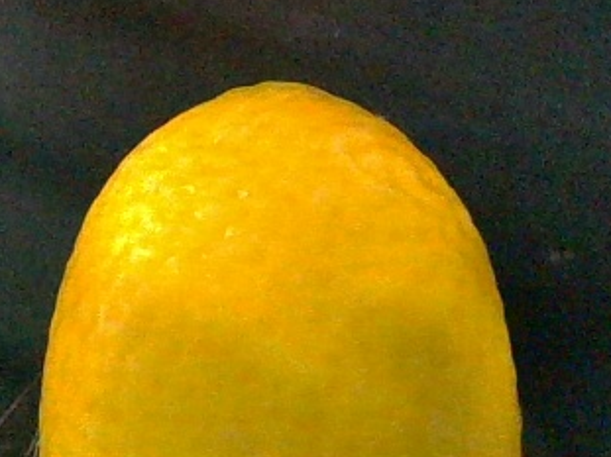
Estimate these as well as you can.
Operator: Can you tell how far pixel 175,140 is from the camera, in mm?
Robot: I'd estimate 79 mm.
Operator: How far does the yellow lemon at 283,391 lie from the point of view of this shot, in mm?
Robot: The camera is 67 mm from the yellow lemon at 283,391.
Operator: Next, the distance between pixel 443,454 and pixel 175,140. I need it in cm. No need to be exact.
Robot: Around 4 cm, point to point.
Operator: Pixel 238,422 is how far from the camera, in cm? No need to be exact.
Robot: Approximately 7 cm.
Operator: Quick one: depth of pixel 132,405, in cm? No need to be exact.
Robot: It's roughly 7 cm from the lens.
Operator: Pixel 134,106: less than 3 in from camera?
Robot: Nope
